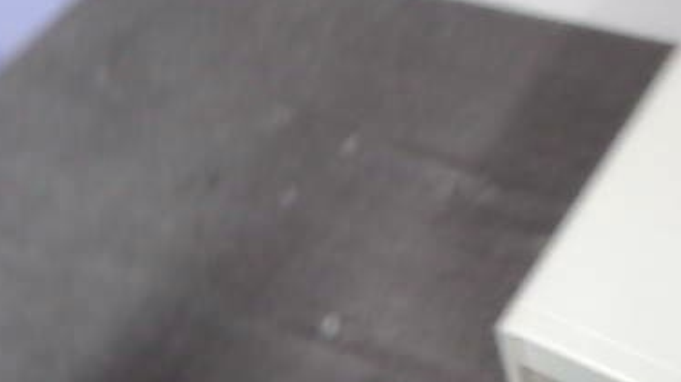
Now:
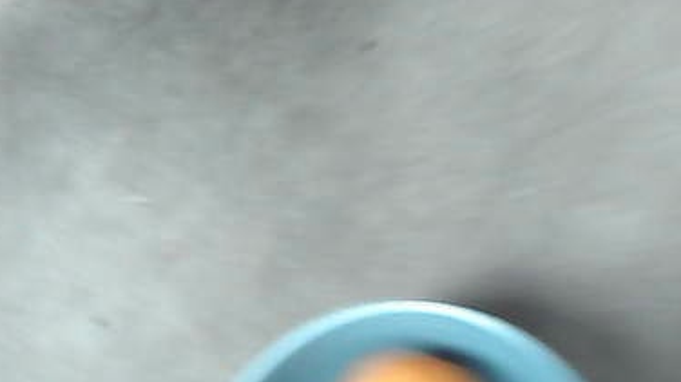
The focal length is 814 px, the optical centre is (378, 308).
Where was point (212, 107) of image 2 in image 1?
out of view
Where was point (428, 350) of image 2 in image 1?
out of view
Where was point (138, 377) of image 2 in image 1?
out of view
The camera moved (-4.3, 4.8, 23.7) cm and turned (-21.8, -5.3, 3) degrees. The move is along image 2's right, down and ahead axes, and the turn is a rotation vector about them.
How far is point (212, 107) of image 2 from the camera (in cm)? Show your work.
Match in image 1: out of view, so can't triangulate
Estimated depth ≈ 32.8 cm
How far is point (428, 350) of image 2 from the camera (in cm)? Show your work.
Match in image 1: out of view, so can't triangulate
Estimated depth ≈ 24.1 cm
